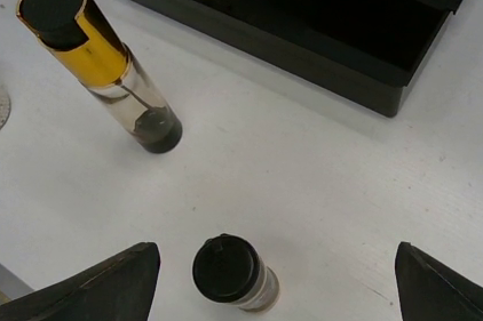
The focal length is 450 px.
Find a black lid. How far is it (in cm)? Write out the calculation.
Position in the image: (227, 266)
Edges: (210, 299), (240, 239)
Span in the image = √((240 − 210)² + (299 − 239)²) = 67 px
Physical span ≈ 4.0 cm
Depth = focal length × physical span ÷ span in the image = 450 × 4.0 ÷ 67 = 26.9 cm
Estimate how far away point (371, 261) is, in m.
0.364
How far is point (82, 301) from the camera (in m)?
0.098
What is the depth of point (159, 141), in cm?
39.3
